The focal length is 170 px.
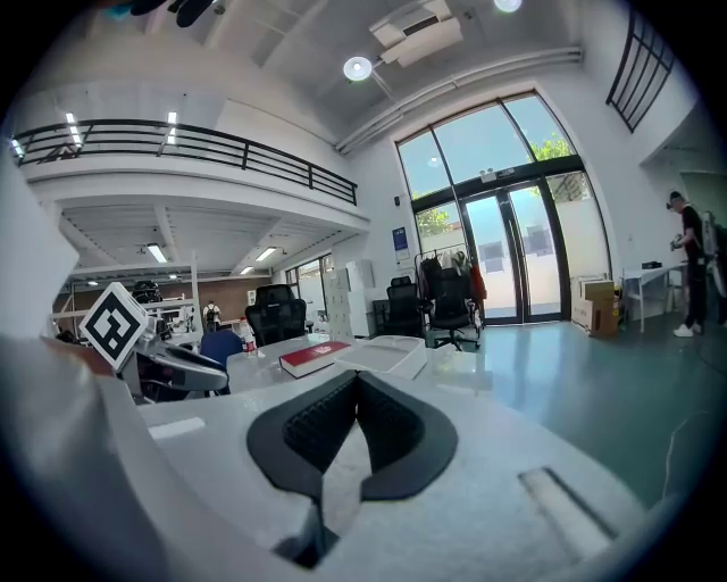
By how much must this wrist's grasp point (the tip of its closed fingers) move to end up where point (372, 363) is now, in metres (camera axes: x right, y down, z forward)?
(0.033, 0.152, 0.342)

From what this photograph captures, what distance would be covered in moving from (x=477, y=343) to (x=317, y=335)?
224.1 cm

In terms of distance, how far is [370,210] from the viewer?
12.301 ft

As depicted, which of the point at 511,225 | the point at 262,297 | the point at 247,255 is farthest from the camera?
the point at 247,255

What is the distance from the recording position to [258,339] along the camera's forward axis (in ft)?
4.353

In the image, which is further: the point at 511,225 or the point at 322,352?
the point at 511,225

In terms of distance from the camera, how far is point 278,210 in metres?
2.303

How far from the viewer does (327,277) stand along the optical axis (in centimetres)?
425.7

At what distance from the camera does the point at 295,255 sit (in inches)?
218.91

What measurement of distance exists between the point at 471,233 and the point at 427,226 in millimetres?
875

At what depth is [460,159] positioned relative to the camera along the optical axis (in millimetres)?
2636

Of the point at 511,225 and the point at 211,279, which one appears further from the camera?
the point at 211,279

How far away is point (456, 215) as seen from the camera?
288.0cm

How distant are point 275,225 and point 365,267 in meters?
1.987

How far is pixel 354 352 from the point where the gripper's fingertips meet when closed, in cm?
45.7

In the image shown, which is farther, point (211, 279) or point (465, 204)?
point (211, 279)

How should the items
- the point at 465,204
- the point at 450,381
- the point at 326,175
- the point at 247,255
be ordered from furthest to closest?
1. the point at 247,255
2. the point at 326,175
3. the point at 465,204
4. the point at 450,381

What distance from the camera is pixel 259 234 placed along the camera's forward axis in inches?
133.80

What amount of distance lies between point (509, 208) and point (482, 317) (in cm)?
204.2

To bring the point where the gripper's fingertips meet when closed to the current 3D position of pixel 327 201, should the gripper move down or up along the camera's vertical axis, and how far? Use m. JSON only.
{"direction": "up", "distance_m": 1.642}

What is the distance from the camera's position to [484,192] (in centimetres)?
249.0

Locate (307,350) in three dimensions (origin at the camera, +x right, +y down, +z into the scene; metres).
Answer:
(-0.244, 0.274, 0.715)

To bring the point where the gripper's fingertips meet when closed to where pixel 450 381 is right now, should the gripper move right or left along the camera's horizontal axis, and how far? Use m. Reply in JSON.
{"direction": "right", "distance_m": 0.251}

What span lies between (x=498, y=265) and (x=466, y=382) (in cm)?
312.2

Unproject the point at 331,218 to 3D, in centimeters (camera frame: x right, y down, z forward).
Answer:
(-57.8, -128.7, 300.6)

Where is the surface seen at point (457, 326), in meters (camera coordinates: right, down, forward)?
(1.179, 0.476, 1.956)

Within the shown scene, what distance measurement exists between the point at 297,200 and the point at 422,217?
2.424 meters
